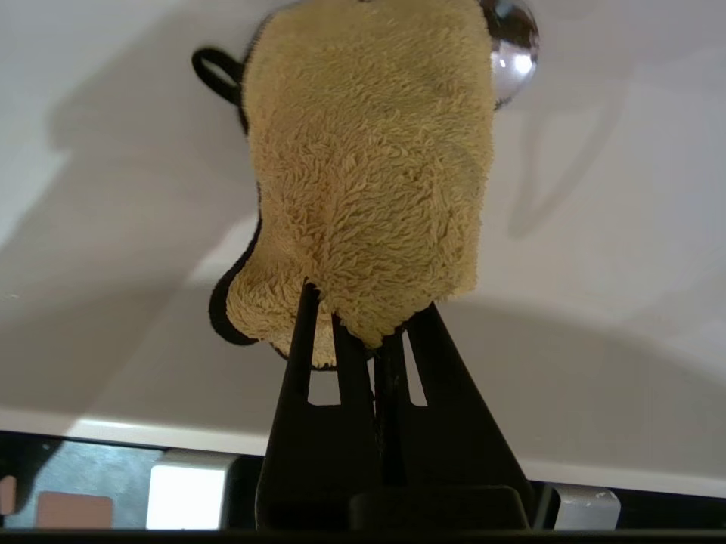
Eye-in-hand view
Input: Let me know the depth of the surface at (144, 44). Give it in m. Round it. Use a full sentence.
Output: From the lens, the surface at (144, 44) is about 0.27 m away.
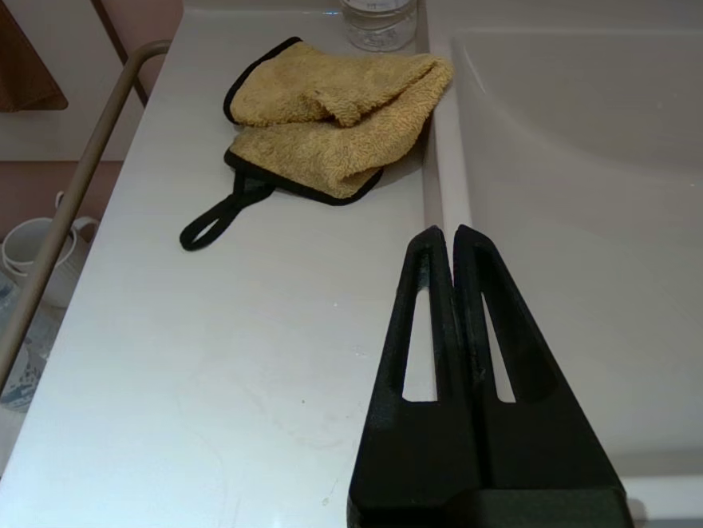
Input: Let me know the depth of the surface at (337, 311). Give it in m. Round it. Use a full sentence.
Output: From the lens, the surface at (337, 311) is about 0.31 m away.
